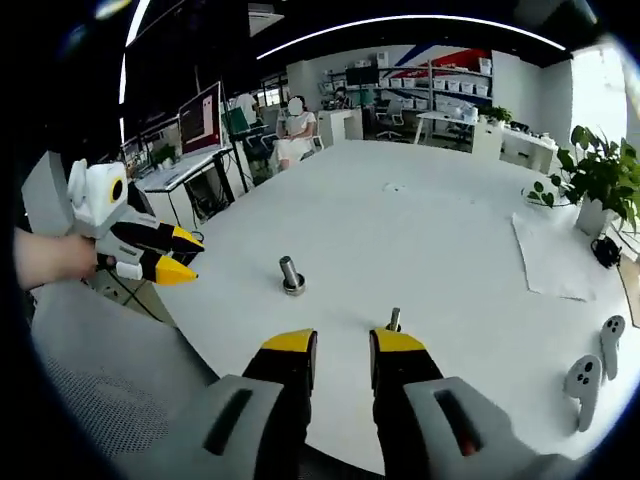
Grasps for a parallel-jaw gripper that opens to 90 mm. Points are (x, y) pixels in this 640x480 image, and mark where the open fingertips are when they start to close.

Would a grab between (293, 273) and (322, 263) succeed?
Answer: No

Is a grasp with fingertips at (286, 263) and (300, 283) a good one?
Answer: Yes

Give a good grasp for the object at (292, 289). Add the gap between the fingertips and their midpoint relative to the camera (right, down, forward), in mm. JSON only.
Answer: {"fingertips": [[279, 281], [301, 268]], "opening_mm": 41, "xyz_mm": [-67, 56, 315]}

